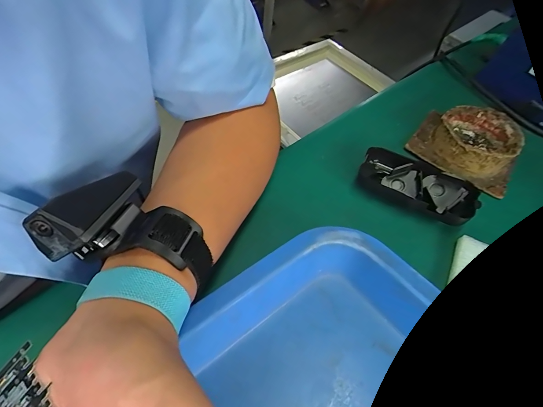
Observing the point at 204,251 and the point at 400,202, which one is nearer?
the point at 204,251

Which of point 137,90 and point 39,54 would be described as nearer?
point 39,54

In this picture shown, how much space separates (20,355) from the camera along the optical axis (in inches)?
6.02

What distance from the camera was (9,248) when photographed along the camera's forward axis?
176 millimetres

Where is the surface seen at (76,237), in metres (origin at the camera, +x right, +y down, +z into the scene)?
(-0.104, 0.018, 0.165)

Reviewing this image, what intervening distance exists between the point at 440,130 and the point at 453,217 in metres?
0.115

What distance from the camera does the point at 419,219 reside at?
0.300 metres

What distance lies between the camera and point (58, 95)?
0.175m

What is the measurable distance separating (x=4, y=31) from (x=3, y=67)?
0.057 ft

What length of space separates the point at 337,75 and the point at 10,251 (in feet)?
2.916

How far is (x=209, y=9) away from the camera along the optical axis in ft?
0.658

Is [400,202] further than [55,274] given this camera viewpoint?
Yes

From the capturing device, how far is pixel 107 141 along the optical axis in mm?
235

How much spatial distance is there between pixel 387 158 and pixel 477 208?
0.094 metres

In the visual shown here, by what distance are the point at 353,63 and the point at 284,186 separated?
0.712 metres

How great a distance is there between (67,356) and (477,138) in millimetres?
443

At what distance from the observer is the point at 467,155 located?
32.6 cm

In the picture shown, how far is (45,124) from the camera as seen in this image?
0.180 m

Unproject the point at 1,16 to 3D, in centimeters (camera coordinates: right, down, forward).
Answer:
(-11.9, -8.3, 13.7)

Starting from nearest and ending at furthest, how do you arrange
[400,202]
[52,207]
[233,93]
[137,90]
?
[52,207] < [137,90] < [233,93] < [400,202]

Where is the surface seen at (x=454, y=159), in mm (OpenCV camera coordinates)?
(199, -48, 339)

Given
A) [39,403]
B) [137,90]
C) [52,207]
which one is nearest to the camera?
[39,403]

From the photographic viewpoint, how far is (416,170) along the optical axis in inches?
12.49
